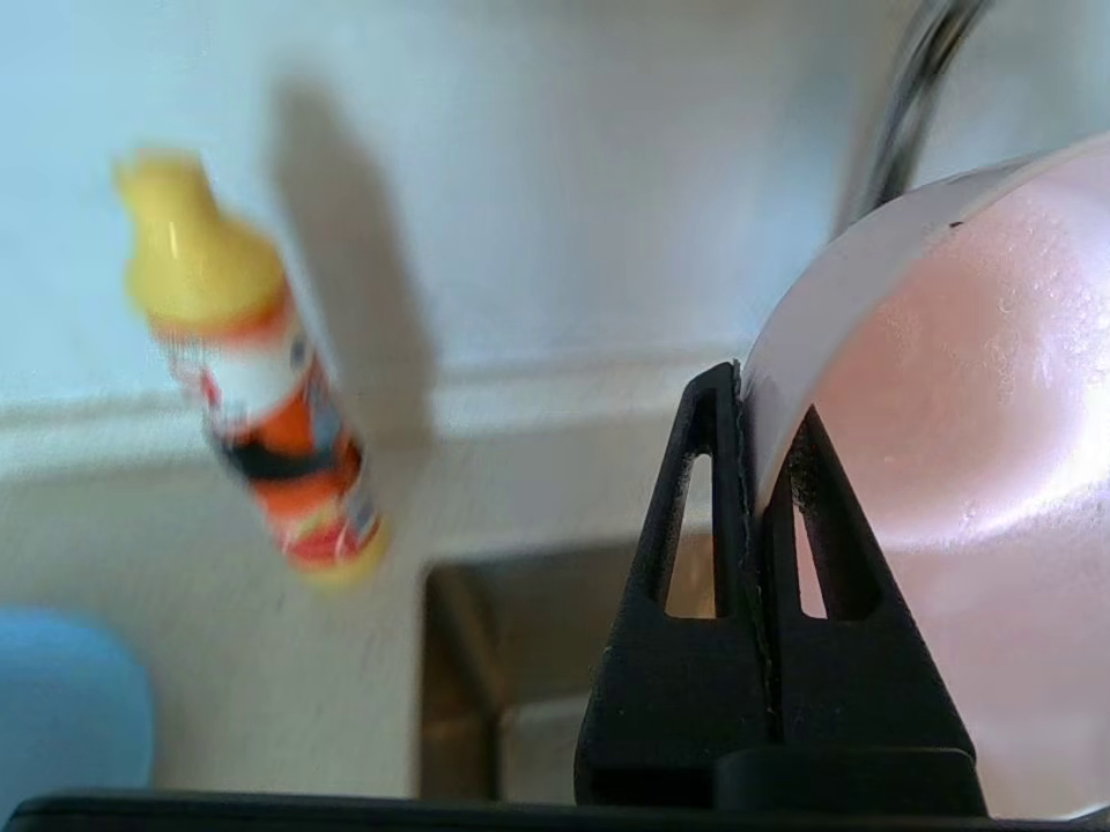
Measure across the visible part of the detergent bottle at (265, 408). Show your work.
Real size ≈ 22.7 cm
Endpoints: (147, 154), (345, 578)
Size in pixels = √((345 - 147)² + (578 - 154)²) = 468 px
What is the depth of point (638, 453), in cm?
48.1
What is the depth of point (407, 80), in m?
0.392
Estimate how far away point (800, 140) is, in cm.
46.1
